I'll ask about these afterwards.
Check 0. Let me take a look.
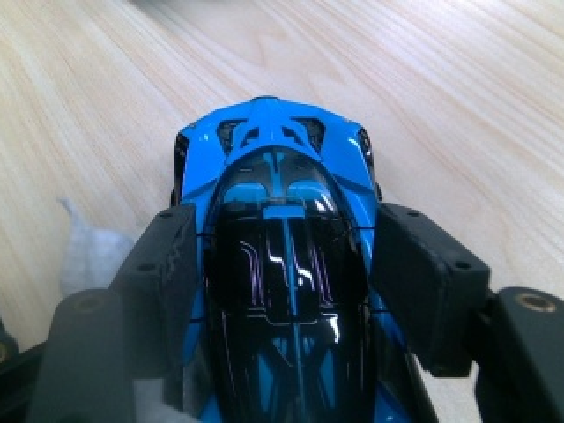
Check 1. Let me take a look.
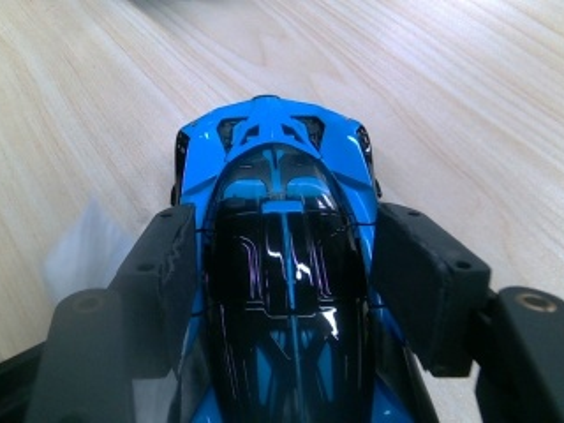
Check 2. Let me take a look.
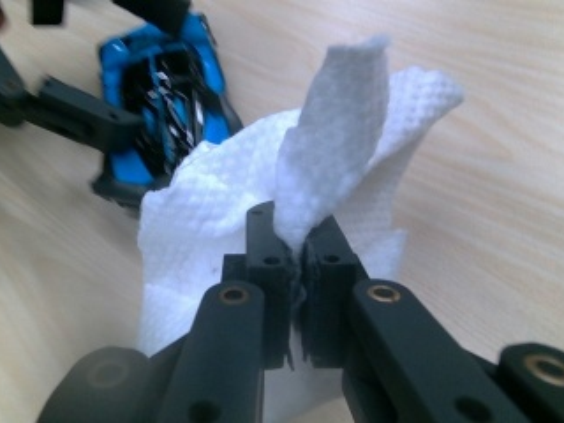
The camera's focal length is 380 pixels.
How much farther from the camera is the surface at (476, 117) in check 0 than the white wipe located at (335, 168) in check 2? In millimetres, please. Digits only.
89
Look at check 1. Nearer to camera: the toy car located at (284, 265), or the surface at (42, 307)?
toy car located at (284, 265)
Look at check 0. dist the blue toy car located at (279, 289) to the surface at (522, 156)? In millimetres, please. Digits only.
128
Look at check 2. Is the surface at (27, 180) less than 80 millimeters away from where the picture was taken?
no
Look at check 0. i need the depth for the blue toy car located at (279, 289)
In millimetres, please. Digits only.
94
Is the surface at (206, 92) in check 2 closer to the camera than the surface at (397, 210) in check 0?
no
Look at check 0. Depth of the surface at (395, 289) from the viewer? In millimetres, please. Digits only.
85
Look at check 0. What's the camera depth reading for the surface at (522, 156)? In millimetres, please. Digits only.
164
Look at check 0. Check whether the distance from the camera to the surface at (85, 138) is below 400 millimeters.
yes
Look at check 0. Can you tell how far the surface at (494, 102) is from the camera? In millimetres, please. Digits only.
177
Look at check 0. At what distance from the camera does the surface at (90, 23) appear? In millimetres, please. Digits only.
189
